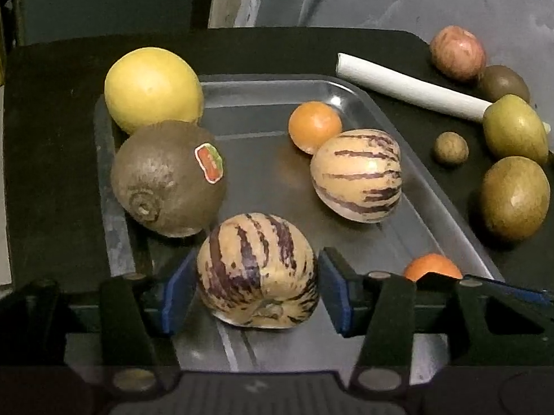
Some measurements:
(1) Scanning the picture right to left like Arabic text, which would you reach first, the kiwi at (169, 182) or the small orange at (313, 123)?
Solution: The small orange.
(2) In the horizontal range covered by the kiwi and the small orange at (313, 123), is the kiwi at the right or left end?
Solution: Left.
